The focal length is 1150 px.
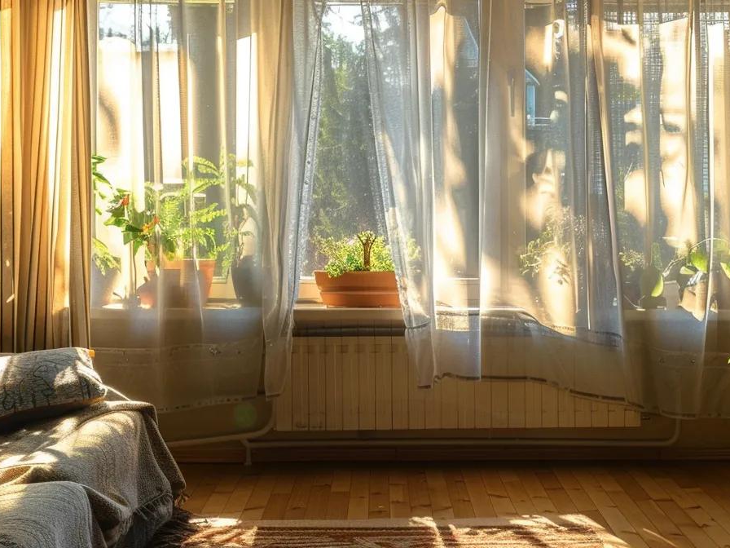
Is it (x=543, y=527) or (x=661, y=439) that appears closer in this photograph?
(x=543, y=527)

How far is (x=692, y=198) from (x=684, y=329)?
45 centimetres

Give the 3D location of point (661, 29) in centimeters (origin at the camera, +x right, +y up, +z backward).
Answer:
(102, 84, -394)

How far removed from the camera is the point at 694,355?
4.00 m

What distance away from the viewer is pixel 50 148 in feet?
12.6

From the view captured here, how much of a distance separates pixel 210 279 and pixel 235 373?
34 cm

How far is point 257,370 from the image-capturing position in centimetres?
401

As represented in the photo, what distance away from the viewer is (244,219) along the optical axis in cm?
393

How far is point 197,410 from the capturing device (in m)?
4.14

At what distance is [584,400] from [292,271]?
113cm

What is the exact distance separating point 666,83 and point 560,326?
2.99 feet

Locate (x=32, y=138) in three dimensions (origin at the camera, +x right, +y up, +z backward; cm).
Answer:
(-111, 45, -381)

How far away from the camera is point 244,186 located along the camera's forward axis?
12.9ft

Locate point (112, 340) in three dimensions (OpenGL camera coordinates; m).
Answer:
(-0.88, -0.23, -3.96)

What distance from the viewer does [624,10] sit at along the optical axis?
395 cm

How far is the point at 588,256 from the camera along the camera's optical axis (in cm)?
395

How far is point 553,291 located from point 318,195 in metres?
0.89

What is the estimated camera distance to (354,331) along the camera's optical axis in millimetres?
4117

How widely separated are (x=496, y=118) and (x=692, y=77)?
2.24 feet
